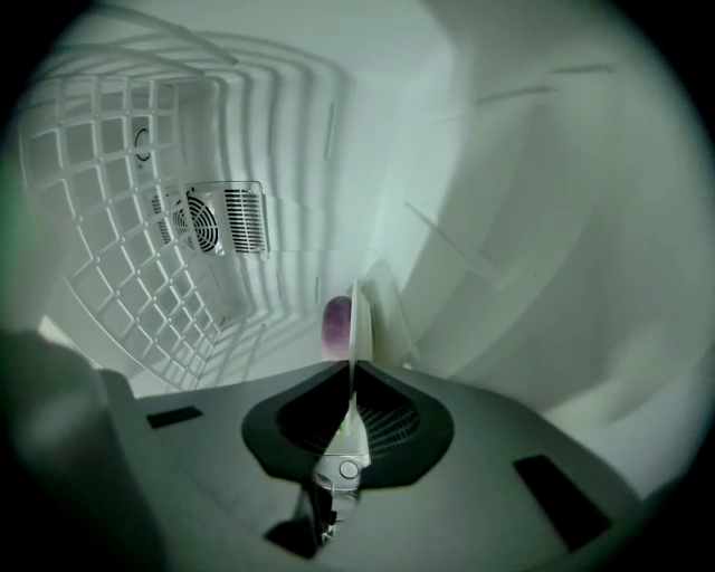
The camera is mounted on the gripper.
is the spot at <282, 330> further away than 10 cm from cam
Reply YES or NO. YES
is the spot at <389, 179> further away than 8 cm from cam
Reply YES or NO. YES
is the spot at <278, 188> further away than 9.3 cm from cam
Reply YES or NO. YES
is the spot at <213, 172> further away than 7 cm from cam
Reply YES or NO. YES
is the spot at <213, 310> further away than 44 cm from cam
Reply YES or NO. NO
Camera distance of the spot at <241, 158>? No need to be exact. Around 14 cm.
